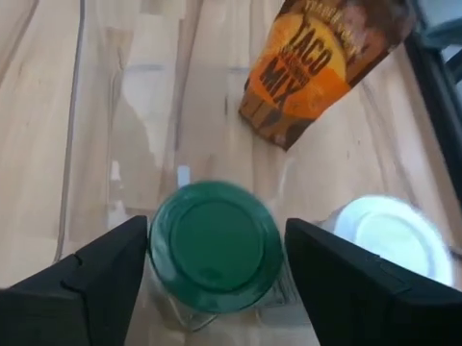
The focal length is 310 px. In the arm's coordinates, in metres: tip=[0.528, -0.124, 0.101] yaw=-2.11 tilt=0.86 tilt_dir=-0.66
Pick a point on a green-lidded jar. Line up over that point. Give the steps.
Green-lidded jar: pixel (215, 244)
Where the gripper would land: (223, 227)
Gap right in the image ~ -0.005 m
Gap up in the image ~ -0.009 m
Image right, in the arm's axes = (cos(yaw), sin(yaw)) = (cos(-2.11), sin(-2.11)) = (-0.513, -0.858)
Image up, in the arm's axes = (-sin(yaw), cos(yaw)) = (0.858, -0.513)
Move = gap right * image right + gap up * image up = -0.005 * (-0.513, -0.858) + (-0.009) * (0.858, -0.513) = (-0.005, 0.009) m
New position = tip + move = (0.528, -0.124) + (-0.005, 0.009) = (0.523, -0.115) m
Length of the move = sqrt((-0.005)**2 + 0.009**2) = 0.010 m
Lined up already (within 0.02 m)? 0.010 < 0.02, so yes
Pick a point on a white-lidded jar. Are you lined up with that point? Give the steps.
White-lidded jar: pixel (393, 239)
Where the gripper would land: (223, 227)
Gap right in the image ~ 0.063 m
Gap up in the image ~ -0.002 m
Image right, in the arm's axes = (cos(yaw), sin(yaw)) = (cos(-2.11), sin(-2.11)) = (-0.513, -0.858)
Image up, in the arm's axes = (-sin(yaw), cos(yaw)) = (0.858, -0.513)
Move = gap right * image right + gap up * image up = 0.063 * (-0.513, -0.858) + (-0.002) * (0.858, -0.513) = (-0.034, -0.053) m
New position = tip + move = (0.528, -0.124) + (-0.034, -0.053) = (0.494, -0.177) m
Length of the move = sqrt((-0.034)**2 + (-0.053)**2) = 0.063 m
Lined up (within 0.02 m)? 0.063 >= 0.02, so no
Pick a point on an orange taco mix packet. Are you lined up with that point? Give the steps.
Orange taco mix packet: pixel (325, 58)
Where the gripper would land: (223, 227)
Gap right in the image ~ 0.071 m
Gap up in the image ~ 0.116 m
Image right, in the arm's axes = (cos(yaw), sin(yaw)) = (cos(-2.11), sin(-2.11)) = (-0.513, -0.858)
Image up, in the arm's axes = (-sin(yaw), cos(yaw)) = (0.858, -0.513)
Move = gap right * image right + gap up * image up = 0.071 * (-0.513, -0.858) + 0.116 * (0.858, -0.513) = (0.063, -0.120) m
New position = tip + move = (0.528, -0.124) + (0.063, -0.120) = (0.591, -0.244) m
Length of the move = sqrt(0.063**2 + (-0.120)**2) = 0.136 m
Lined up (within 0.02 m)? 0.136 >= 0.02, so no
